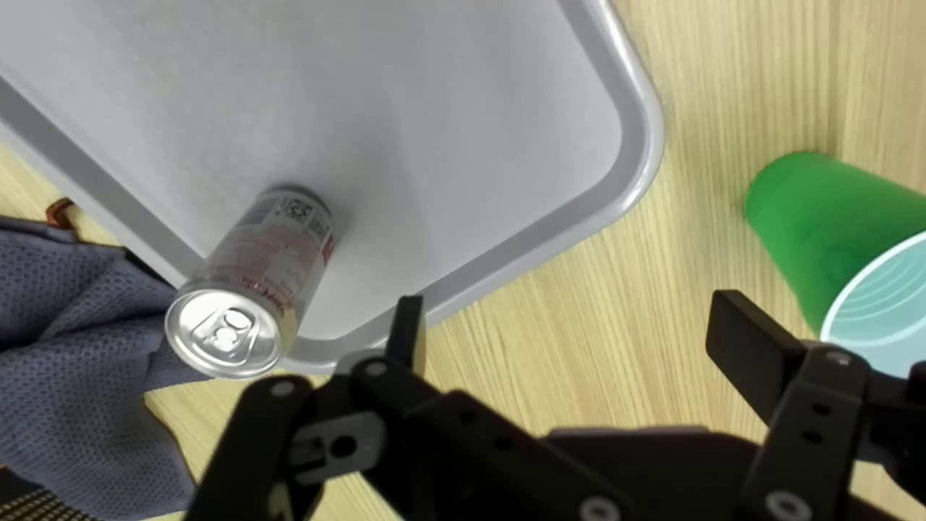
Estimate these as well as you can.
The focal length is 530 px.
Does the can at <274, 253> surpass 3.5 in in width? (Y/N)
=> N
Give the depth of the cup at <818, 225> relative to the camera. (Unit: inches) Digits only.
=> 9.8
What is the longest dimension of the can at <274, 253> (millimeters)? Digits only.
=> 114
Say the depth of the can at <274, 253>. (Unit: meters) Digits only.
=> 0.261
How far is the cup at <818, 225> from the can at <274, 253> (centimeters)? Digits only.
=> 26.1
